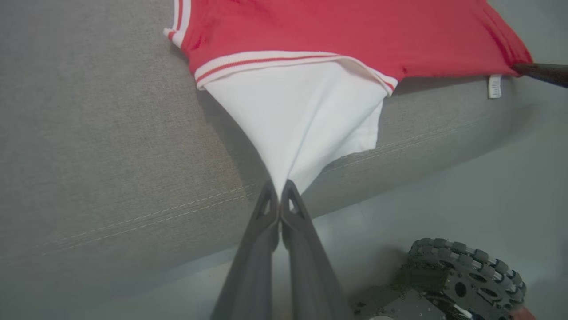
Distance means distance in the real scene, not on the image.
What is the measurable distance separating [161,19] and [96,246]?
191 millimetres

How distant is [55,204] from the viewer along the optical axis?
14.6 centimetres

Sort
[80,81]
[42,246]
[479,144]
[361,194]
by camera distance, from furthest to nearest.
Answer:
[479,144] → [361,194] → [80,81] → [42,246]

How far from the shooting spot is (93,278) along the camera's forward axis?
15.5 centimetres

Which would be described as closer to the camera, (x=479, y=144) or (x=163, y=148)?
(x=163, y=148)

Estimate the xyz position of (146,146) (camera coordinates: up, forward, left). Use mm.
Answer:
(18, 167, 105)

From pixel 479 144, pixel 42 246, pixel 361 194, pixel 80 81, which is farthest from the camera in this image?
pixel 479 144

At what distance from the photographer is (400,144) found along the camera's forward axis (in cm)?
23.0

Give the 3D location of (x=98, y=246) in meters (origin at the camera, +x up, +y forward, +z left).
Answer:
(-0.055, 0.152, 0.132)

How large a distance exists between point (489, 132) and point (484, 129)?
12 millimetres

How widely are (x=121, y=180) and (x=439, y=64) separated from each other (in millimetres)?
314

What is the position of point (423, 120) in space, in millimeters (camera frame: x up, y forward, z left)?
(56, 246, -161)

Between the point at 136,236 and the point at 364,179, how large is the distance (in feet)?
0.68

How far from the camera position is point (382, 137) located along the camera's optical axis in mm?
224

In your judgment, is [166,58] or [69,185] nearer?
[69,185]

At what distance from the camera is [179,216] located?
0.17 m

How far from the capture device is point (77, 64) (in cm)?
16.5

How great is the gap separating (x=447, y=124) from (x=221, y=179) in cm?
26.8

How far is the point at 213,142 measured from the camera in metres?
0.18

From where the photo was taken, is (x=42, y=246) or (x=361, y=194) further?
(x=361, y=194)

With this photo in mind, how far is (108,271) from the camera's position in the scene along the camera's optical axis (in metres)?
0.16

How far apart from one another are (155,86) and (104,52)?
0.166 feet

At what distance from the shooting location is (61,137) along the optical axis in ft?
0.50
